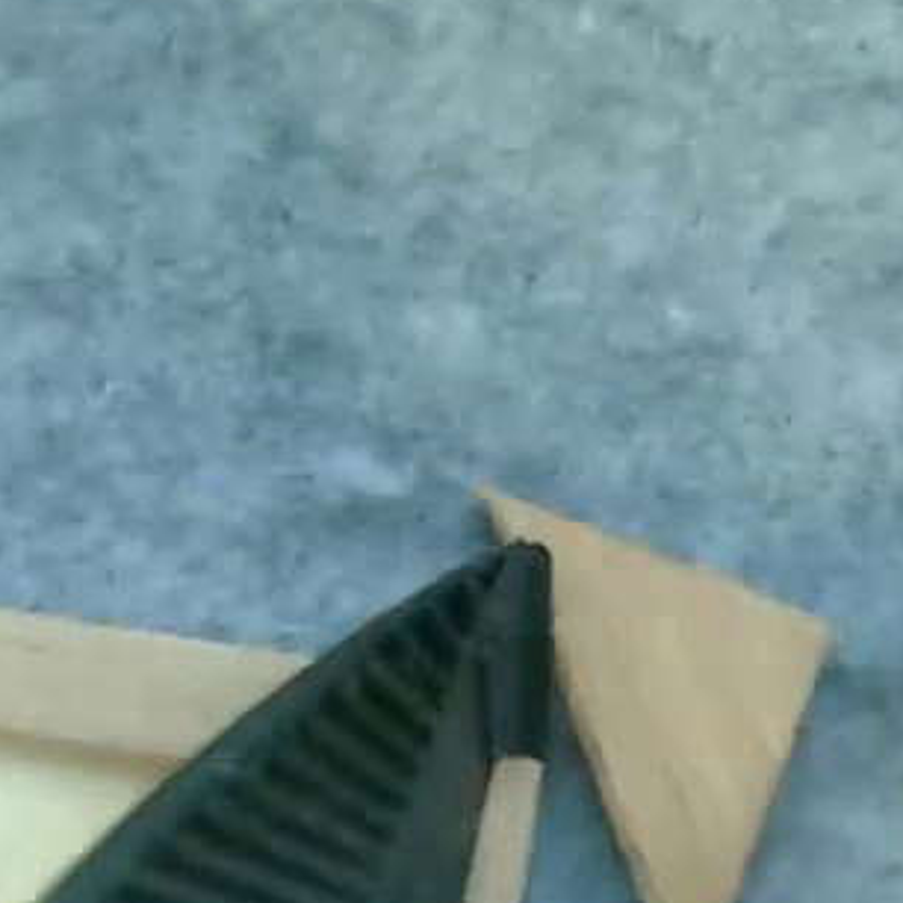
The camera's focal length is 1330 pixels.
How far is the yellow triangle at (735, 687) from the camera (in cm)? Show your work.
Actual size ≈ 2.3 cm
Edge pixels: (583, 747), (825, 652)
Size in the image = sqrt((825 - 583)^2 + (747 - 652)^2) = 260 px
Depth = focal length * actual size / size in the image = 1330 * 2.3 / 260 = 11.8 cm
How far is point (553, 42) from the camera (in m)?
0.14
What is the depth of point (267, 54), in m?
0.14
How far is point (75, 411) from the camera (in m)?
0.13
